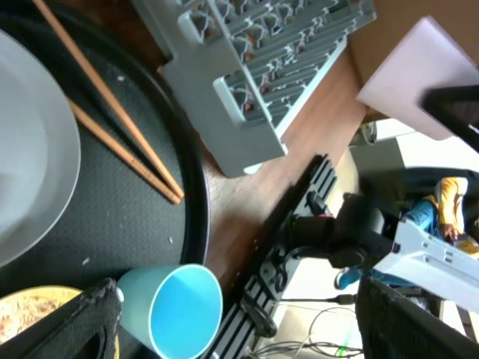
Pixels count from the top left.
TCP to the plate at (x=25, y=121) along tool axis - 18.5 cm
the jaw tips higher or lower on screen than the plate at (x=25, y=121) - lower
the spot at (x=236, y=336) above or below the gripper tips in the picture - below
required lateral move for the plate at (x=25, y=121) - left
